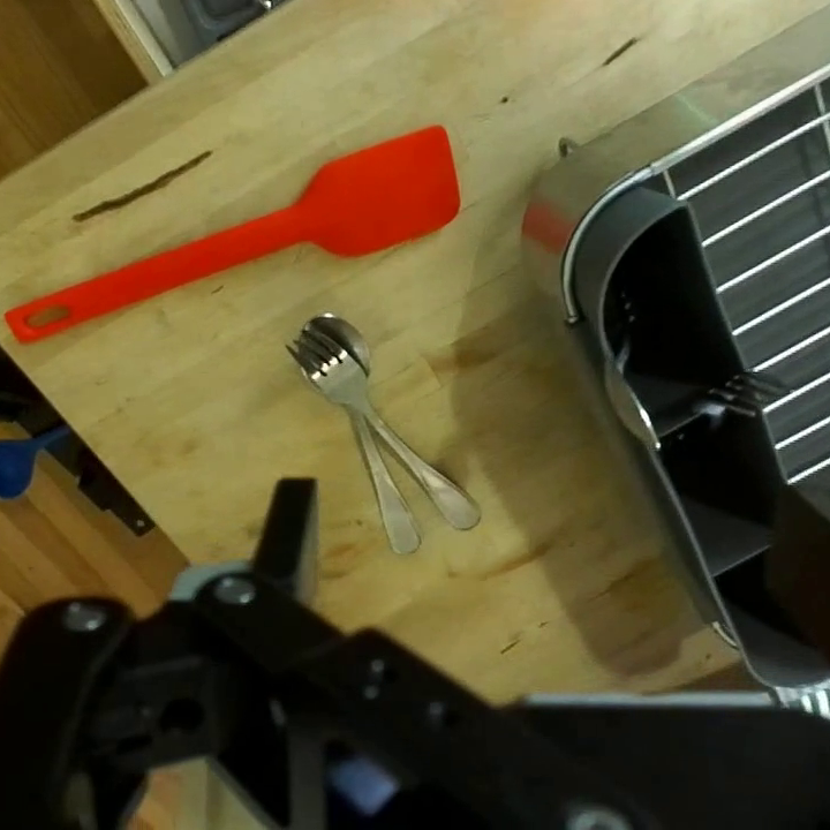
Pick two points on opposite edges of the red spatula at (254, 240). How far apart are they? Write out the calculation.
True size ≈ 26.1 cm
Opposite edges: (7, 325), (456, 171)
Size in pixels = √((456 − 7)² + (325 − 171)²) = 475 px
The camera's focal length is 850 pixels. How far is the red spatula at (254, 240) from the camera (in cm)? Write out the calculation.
Depth = focal length × true size / size in pixels = 850 × 26.1 / 475 = 46.7 cm
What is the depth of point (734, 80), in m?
0.39
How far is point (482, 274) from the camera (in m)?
0.50
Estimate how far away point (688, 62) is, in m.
0.46
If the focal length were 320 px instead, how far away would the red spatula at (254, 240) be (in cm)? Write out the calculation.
Depth = focal length × true size / size in pixels = 320 × 26.1 / 475 = 17.6 cm
